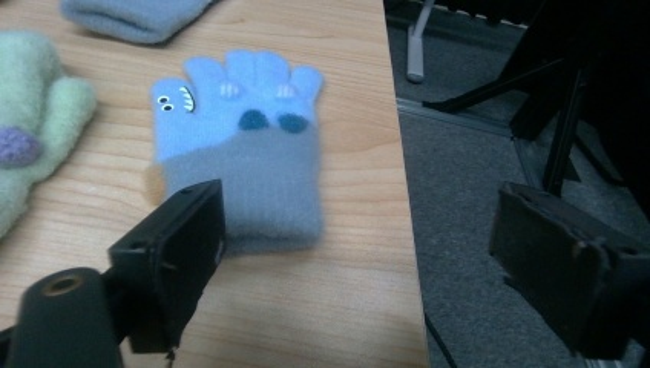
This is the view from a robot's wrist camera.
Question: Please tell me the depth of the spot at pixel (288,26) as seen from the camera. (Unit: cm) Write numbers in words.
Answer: twenty-four centimetres

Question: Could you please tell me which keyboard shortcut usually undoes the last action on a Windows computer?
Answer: Ctrl+Z

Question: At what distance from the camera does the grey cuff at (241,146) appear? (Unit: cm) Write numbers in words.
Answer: fourteen centimetres

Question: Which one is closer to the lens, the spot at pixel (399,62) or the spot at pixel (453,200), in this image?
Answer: the spot at pixel (453,200)

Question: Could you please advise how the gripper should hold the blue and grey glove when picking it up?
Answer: Gently, by the cuff

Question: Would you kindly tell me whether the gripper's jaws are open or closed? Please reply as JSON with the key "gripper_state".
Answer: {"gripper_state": "open"}

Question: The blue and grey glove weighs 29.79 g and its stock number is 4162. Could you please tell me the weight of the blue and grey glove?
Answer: The blue and grey glove weighs 29.79 g.

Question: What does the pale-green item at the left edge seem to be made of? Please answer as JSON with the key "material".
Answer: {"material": "fuzzy knitted fabric"}

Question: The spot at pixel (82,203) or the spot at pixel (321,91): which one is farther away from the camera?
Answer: the spot at pixel (321,91)

